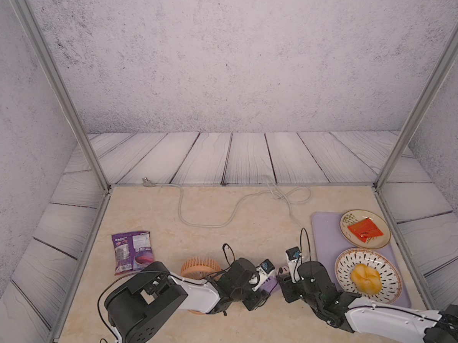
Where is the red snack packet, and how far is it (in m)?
(365, 229), 1.052 m
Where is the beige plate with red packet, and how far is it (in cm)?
(364, 227), 106.4 cm
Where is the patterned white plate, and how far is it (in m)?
(351, 257), 0.983 m
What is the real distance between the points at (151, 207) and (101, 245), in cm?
23.7
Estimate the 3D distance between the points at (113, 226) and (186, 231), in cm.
28.7
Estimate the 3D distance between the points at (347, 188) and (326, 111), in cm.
37.7
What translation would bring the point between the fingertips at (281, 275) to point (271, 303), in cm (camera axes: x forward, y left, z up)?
1.4, 3.0, -9.0
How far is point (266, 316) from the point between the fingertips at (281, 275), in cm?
12.8
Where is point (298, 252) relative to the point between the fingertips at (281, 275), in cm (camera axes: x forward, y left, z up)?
-11.9, -2.2, 9.2
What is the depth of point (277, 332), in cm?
84.6
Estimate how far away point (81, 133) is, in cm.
104.8
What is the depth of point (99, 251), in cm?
103.2
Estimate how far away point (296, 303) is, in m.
0.903
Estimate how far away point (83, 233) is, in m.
1.102
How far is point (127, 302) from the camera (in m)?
0.500
